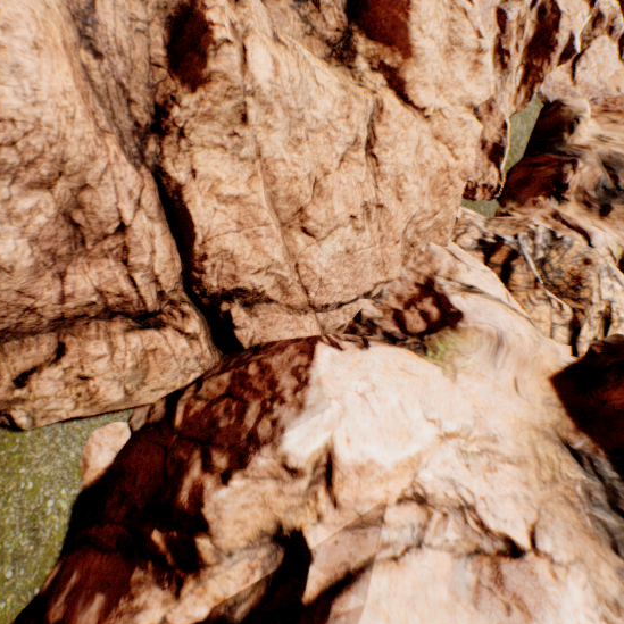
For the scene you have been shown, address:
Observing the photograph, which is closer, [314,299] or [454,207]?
[314,299]

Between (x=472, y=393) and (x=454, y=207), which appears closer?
(x=472, y=393)

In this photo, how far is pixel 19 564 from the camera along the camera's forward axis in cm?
467

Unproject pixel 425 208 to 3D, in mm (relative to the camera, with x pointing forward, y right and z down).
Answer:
(7321, 2263, -2084)

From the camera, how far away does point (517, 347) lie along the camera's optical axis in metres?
6.96

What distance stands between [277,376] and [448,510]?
9.16 feet

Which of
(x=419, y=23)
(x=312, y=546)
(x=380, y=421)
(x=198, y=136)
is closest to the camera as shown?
(x=312, y=546)

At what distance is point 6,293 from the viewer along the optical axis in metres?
4.49

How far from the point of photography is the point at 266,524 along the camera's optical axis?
13.8 feet

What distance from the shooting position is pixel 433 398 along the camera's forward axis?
581cm

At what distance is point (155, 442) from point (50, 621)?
2.17m

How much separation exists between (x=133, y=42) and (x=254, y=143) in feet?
6.67

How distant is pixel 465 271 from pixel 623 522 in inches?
182

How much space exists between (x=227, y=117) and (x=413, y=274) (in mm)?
4545

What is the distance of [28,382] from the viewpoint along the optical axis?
16.3 feet

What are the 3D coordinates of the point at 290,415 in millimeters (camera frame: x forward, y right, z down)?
(4578, -279, 1283)

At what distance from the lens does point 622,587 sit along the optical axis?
5.08 metres

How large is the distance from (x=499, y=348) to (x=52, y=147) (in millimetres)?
7308

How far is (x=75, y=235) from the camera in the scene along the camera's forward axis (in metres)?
4.80

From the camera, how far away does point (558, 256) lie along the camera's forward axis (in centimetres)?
861

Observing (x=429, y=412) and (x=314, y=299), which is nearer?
(x=429, y=412)

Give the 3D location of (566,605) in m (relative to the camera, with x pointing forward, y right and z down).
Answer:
(4.54, 2.99, 3.45)

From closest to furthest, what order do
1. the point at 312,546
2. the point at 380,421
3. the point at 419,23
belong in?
the point at 312,546
the point at 380,421
the point at 419,23
